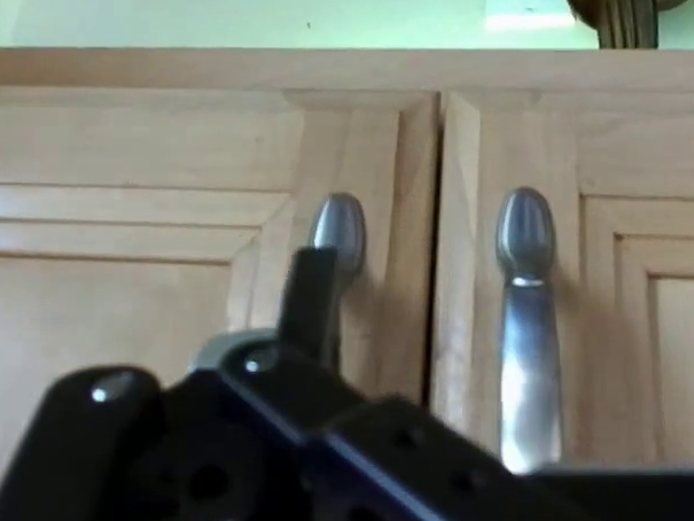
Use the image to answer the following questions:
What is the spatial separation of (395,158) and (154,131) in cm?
7.4

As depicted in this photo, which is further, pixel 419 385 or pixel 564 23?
pixel 564 23

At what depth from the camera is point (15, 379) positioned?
0.248m

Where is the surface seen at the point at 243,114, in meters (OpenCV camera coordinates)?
(-0.031, -0.044, 0.253)

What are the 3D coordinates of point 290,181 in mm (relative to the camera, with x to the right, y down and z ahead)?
(-16, -23, 242)

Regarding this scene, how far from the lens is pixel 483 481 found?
0.282 feet

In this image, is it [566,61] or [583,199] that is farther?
[566,61]

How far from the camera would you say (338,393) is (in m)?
0.107

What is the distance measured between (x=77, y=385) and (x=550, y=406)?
0.111 m

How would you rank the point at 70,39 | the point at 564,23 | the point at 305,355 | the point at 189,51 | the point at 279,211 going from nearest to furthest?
the point at 305,355 → the point at 279,211 → the point at 189,51 → the point at 564,23 → the point at 70,39

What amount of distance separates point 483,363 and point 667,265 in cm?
5.8

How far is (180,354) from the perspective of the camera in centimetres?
24.3

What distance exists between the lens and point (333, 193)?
0.237m

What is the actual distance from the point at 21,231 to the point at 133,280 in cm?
3.8

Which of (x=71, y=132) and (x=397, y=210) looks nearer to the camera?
(x=397, y=210)

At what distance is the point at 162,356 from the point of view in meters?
0.243

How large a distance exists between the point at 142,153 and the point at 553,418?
143 mm

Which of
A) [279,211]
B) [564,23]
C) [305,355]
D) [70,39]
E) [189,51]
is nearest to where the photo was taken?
[305,355]

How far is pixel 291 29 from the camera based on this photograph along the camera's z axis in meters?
0.662

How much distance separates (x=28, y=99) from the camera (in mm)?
270

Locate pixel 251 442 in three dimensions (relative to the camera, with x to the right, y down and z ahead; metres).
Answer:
(-0.012, 0.024, 0.115)

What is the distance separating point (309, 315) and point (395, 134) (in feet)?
0.393

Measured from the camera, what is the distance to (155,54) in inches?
11.48
